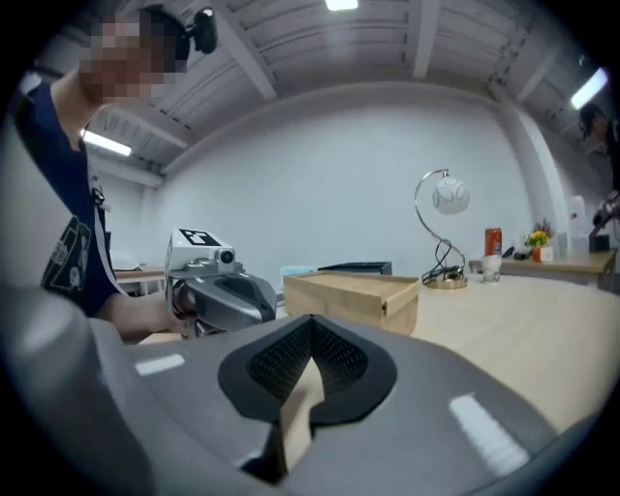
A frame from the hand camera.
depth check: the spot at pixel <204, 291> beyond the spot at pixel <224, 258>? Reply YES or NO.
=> NO.
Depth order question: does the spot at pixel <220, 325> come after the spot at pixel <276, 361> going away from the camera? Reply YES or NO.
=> YES.
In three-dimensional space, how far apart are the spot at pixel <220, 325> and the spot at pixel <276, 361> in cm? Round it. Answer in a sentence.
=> The vector from the spot at pixel <220, 325> to the spot at pixel <276, 361> has a length of 7 centimeters.
